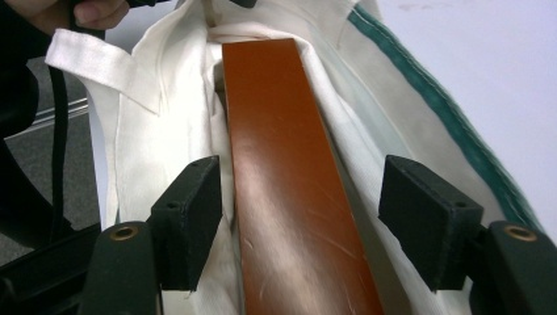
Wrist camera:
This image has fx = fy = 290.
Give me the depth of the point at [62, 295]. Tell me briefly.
The point at [62, 295] is at a depth of 33.1 cm.

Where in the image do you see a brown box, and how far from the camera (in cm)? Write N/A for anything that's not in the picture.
[283, 171], 13.5 cm

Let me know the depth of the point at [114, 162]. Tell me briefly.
In camera coordinates, the point at [114, 162] has a depth of 15.4 cm.

